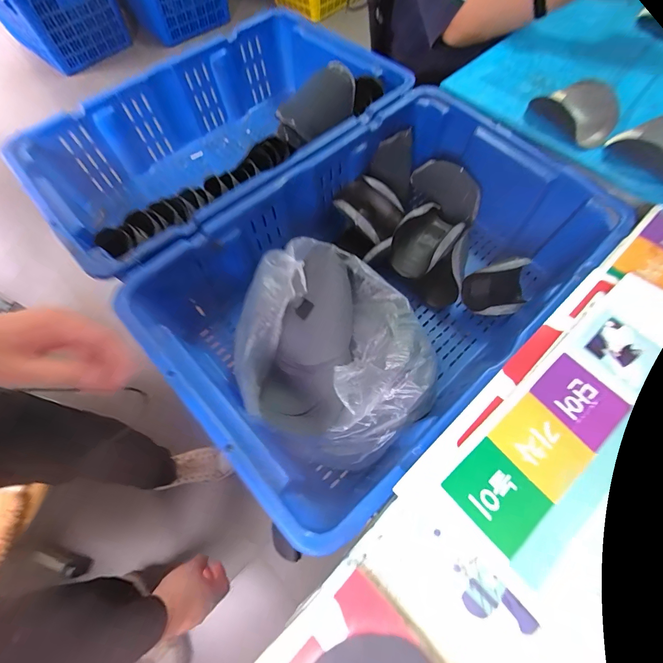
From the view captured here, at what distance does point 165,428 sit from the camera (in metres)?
1.07

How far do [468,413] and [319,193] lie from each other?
445 millimetres

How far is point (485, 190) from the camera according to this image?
70.4 cm

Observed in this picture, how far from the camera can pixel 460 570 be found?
1.078 ft

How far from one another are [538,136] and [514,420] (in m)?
0.54

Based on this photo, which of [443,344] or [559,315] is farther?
[443,344]

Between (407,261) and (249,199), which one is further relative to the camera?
(407,261)

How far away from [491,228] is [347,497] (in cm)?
59.3

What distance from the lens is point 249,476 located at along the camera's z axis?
39.2 centimetres

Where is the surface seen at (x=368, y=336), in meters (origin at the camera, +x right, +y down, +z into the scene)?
(0.052, 0.007, 0.502)

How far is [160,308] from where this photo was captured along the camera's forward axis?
0.57 meters

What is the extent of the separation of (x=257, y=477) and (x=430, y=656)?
22.2cm

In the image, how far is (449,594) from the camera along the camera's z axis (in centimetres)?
32.3

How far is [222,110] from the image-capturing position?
34.67 inches

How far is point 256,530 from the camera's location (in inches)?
39.64

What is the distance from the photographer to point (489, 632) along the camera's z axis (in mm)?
310

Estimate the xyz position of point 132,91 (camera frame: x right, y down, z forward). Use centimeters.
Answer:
(-41.7, -50.3, 73.9)

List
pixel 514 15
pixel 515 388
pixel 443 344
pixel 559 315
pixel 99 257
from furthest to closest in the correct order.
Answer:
pixel 514 15
pixel 443 344
pixel 99 257
pixel 559 315
pixel 515 388

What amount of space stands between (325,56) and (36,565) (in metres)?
1.47

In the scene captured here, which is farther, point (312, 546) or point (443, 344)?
point (443, 344)

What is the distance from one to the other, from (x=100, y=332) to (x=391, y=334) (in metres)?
0.34

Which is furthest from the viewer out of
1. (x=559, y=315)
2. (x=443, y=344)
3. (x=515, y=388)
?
(x=443, y=344)

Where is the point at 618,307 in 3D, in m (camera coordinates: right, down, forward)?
(0.357, -0.029, 0.440)
